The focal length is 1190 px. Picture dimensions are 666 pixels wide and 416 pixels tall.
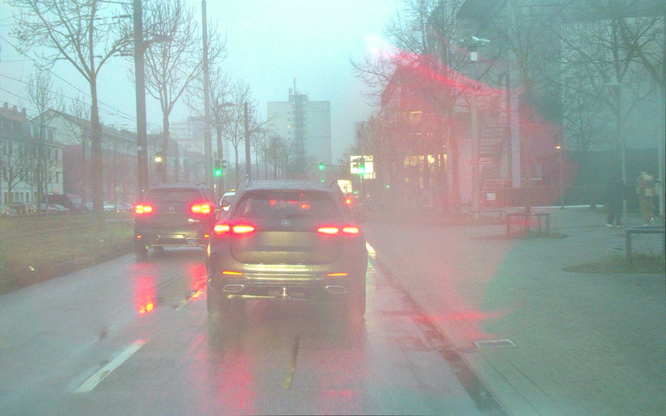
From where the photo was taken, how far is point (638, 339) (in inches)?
434

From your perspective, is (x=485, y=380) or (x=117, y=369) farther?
(x=117, y=369)

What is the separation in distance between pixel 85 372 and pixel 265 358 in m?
3.68

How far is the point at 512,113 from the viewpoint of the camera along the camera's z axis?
50.1 metres

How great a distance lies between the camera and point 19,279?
58.9 feet

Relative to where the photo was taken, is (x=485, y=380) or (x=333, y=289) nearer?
(x=485, y=380)

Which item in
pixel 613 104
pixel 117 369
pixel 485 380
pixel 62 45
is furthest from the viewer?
pixel 613 104

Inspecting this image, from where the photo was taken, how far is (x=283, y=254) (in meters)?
12.9

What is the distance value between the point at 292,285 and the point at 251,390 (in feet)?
3.93

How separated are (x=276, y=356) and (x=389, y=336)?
4.08 ft

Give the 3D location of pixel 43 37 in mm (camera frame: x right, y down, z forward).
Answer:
(-7641, -4399, 31643)

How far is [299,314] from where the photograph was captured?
12.9m

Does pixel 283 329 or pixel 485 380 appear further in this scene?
pixel 283 329

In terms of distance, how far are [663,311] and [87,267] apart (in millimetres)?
12372

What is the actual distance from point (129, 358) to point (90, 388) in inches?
60.9

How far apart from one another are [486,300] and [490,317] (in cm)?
193

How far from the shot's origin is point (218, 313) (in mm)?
12874

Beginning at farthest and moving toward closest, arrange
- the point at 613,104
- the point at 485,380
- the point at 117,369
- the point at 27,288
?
the point at 613,104
the point at 27,288
the point at 117,369
the point at 485,380

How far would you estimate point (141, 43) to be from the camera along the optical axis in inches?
1344

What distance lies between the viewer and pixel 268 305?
1286cm

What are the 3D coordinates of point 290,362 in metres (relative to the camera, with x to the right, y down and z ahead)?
(-0.43, 1.70, 12.80)

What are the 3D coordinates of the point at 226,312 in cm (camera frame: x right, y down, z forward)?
(-112, 117, 1279)

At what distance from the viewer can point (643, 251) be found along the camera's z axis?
2072 cm
